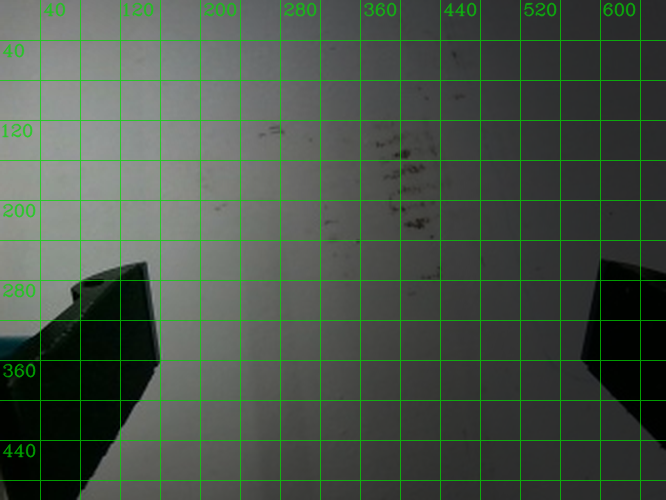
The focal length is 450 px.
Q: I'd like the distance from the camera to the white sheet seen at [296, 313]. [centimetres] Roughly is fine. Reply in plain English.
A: Close to 26 centimeters.
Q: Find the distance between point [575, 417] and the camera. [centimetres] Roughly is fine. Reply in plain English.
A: I'd say 28 centimeters.
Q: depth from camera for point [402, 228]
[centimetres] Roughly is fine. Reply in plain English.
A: 28 centimeters or so.
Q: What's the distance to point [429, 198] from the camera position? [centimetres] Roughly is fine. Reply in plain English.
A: Approximately 29 centimeters.
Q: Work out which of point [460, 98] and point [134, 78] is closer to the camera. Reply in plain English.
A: Point [134, 78], I think.
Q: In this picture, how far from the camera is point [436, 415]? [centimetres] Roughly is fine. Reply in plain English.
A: 26 centimeters.
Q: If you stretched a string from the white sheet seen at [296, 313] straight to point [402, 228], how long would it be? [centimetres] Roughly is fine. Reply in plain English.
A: roughly 8 centimeters
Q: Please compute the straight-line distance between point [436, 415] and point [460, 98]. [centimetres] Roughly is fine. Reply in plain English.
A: Best guess: 20 centimeters.
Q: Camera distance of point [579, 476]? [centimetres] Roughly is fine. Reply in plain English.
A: About 27 centimeters.
